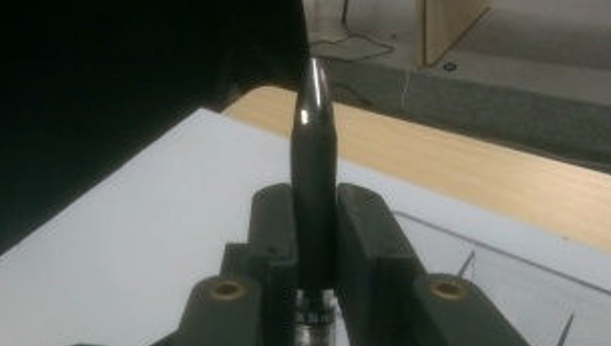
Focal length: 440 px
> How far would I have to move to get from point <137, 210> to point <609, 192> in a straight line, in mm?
Approximately 405 mm.
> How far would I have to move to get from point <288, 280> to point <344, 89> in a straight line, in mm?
Approximately 1739 mm.
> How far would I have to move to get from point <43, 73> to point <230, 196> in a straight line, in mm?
Approximately 786 mm.
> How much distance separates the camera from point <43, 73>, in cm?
Approximately 94.3 cm.
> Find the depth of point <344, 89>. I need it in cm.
Approximately 176.6 cm.
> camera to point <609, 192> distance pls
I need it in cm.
Approximately 35.9 cm.
